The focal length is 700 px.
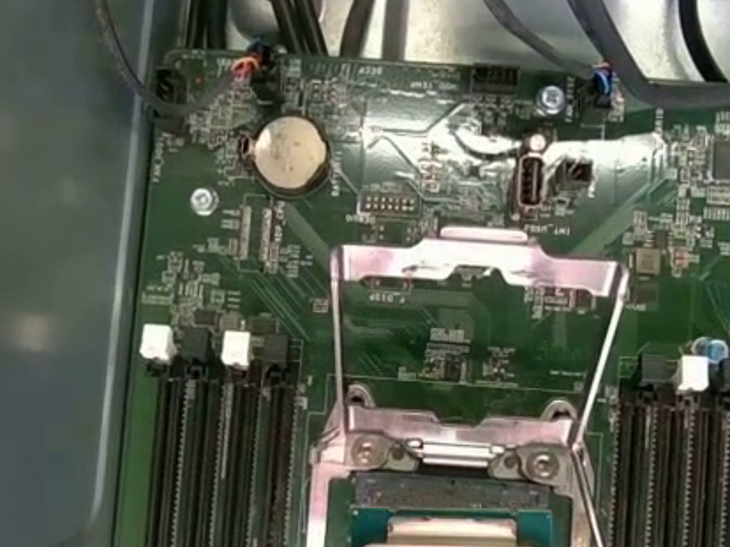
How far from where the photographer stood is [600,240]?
0.19 metres

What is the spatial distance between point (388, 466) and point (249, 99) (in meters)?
0.11

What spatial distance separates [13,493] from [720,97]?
19.5 cm

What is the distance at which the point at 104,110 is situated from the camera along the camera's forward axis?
0.18 metres

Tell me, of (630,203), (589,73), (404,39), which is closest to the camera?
(589,73)

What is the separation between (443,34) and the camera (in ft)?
0.70

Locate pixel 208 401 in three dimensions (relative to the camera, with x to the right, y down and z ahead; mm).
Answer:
(-41, 34, 188)

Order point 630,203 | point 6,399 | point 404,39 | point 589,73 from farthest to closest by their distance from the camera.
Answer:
point 404,39 → point 630,203 → point 589,73 → point 6,399

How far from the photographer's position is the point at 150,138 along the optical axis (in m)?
0.20

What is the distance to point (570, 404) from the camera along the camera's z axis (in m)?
0.18

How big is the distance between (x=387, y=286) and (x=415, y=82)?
0.191ft

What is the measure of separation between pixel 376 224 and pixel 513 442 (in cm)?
6.9

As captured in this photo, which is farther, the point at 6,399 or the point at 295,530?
the point at 295,530

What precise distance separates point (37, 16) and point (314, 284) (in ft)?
0.29

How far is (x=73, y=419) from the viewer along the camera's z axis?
171 mm

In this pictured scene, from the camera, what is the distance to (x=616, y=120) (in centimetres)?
19.4

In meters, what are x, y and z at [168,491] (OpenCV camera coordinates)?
(-0.052, 0.058, 0.186)

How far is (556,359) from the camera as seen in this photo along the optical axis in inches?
7.36

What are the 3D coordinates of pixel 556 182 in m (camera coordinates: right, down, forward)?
(0.053, -0.025, 0.192)

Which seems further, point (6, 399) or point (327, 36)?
point (327, 36)

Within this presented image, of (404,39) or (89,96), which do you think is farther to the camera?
(404,39)

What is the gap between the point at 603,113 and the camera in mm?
194

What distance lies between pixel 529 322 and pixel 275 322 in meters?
0.07
